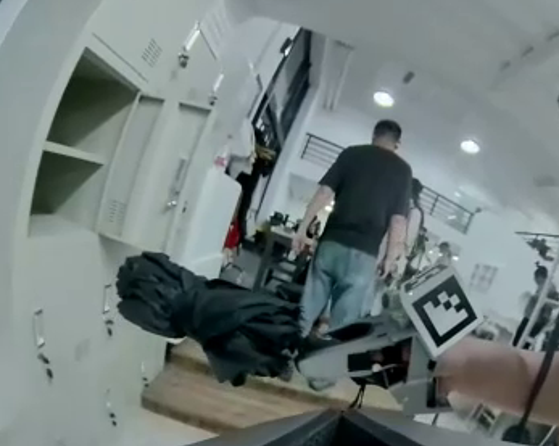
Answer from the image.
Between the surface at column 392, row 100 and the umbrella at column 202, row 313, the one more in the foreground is the umbrella at column 202, row 313.
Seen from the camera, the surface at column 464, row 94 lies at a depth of 375.4 cm.
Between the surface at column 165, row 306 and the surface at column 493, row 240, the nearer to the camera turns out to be the surface at column 165, row 306.
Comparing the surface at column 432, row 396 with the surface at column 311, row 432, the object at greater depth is the surface at column 432, row 396.
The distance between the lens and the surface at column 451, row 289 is 18.0 cm.
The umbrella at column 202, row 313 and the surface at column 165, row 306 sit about 4.1 cm from each other.
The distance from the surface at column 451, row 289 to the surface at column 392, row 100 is 586.3 cm.
